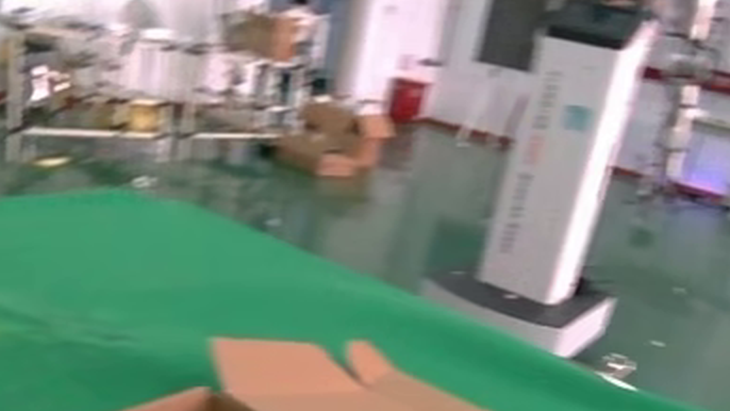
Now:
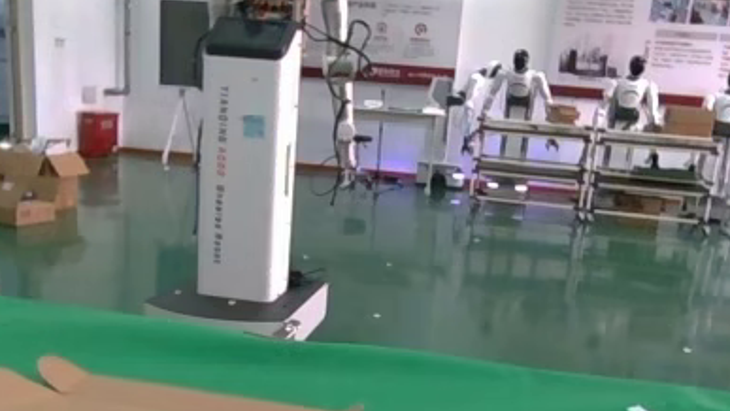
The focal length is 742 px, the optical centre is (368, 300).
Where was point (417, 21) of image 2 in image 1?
out of view
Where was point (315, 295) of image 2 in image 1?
[600, 308]
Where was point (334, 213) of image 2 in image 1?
[624, 221]
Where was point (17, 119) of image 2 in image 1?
[339, 76]
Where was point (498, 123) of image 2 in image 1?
out of view
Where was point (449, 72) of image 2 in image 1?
out of view
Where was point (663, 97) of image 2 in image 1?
out of view
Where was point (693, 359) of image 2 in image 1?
out of view
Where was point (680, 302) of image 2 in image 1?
out of view
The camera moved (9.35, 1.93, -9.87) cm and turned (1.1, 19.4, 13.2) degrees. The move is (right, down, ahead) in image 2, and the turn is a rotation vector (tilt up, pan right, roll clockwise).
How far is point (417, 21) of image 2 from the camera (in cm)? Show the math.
Match in image 1: out of view, so can't triangulate
Depth ≈ 620.9 cm
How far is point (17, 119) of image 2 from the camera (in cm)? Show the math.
Match in image 1: (339, 76)
Lens distortion: small
With the camera's turn undone = (339, 76) rotated by (-1.1, -19.4, -13.2) degrees = (22, 117)
Parallax in x = 22 - 17 = 5 px, too small to triangulate
Depth ≈ 614.0 cm
